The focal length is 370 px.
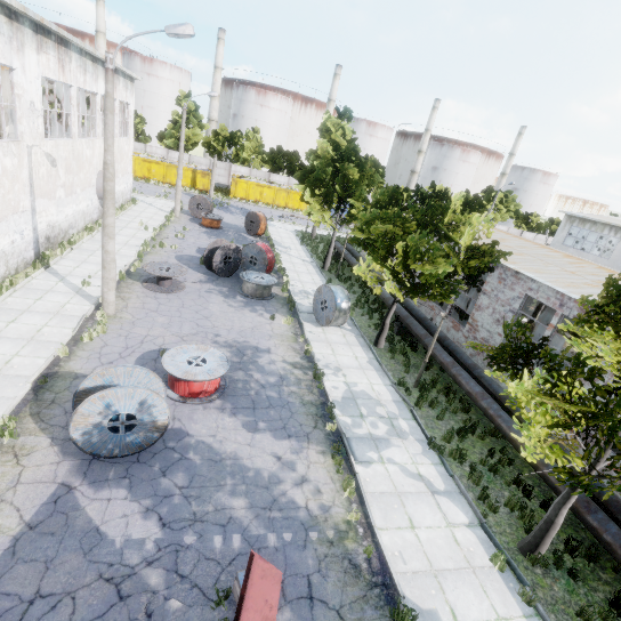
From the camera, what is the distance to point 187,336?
1460 centimetres

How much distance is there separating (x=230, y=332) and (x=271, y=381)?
3.66 m

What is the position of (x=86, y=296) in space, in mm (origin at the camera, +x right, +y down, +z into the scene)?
(-9622, -600, 15725)

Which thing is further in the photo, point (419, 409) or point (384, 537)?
point (419, 409)

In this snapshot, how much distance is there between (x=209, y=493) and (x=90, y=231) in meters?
20.9

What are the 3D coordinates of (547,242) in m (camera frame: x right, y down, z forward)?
(45.17, -12.89, 69.69)

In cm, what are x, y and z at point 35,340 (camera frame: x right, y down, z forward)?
(-914, 102, 1219)

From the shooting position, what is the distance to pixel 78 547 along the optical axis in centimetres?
683

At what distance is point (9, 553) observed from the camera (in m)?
6.50

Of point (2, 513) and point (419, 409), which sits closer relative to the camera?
point (2, 513)

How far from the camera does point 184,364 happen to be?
11.3 metres

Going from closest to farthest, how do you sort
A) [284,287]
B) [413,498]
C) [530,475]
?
[413,498]
[530,475]
[284,287]

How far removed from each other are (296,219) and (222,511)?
131 feet

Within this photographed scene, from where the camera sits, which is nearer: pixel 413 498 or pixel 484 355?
pixel 413 498

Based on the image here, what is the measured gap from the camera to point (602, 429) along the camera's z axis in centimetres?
598

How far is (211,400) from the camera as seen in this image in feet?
37.2

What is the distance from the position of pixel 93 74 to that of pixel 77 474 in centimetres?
2347

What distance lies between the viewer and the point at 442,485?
10.3 metres

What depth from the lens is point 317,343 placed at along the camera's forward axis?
1657 cm

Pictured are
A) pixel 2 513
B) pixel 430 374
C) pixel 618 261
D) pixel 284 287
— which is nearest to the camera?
pixel 2 513

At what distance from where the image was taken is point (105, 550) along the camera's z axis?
6873 millimetres

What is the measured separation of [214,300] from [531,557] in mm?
15298

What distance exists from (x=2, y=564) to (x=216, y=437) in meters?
4.74
